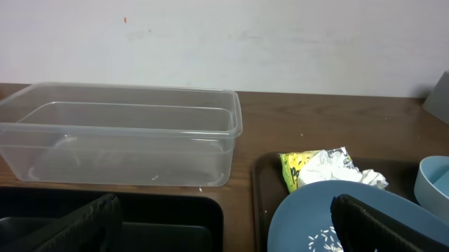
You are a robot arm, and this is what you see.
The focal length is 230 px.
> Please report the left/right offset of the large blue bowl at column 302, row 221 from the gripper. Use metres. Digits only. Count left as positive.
-0.086
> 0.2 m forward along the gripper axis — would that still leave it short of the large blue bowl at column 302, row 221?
no
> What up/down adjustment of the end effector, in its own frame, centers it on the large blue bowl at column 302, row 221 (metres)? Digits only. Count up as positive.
-0.138
